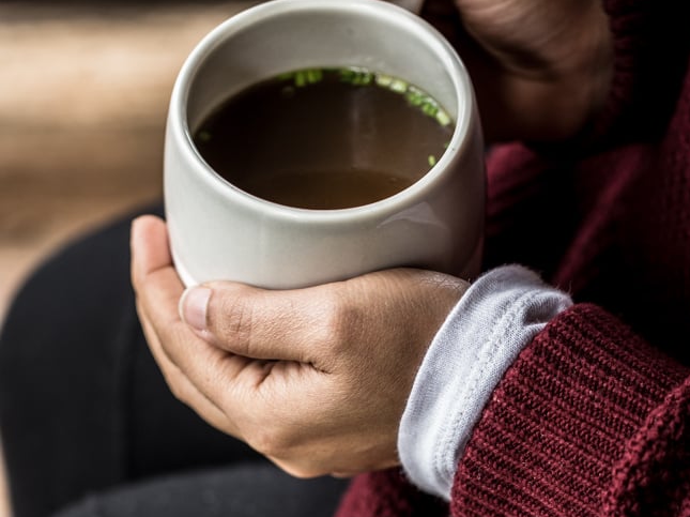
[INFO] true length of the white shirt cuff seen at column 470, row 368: 7.4 cm
